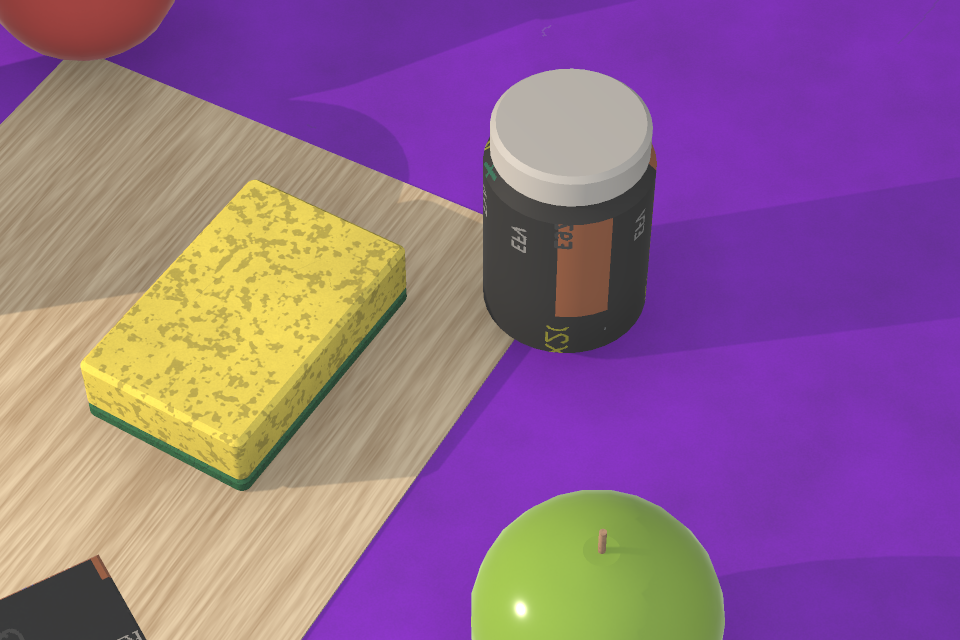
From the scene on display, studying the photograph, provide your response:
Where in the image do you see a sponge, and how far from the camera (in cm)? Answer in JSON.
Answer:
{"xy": [245, 333], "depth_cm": 81.8}

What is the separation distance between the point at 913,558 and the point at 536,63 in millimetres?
282

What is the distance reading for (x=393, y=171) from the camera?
0.912 metres

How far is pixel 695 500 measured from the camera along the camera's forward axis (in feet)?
2.647

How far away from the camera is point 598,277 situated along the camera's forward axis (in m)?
0.811

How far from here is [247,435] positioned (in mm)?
790

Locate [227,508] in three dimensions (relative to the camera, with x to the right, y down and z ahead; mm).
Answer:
(-90, 67, 804)

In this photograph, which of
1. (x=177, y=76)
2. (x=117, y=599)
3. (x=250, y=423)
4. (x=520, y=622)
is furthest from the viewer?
(x=177, y=76)

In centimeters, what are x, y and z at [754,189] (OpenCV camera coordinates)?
(11.1, -5.3, 90.5)

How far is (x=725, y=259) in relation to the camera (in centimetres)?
88.1

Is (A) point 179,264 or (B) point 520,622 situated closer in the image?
(B) point 520,622

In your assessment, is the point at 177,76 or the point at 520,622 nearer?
the point at 520,622

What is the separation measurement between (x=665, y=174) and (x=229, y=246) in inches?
7.25

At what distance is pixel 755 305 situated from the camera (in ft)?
2.840

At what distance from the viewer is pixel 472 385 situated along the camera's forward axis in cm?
84.0

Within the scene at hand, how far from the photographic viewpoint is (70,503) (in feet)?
2.642

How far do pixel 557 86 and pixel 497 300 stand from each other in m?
0.087

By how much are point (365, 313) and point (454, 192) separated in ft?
0.295
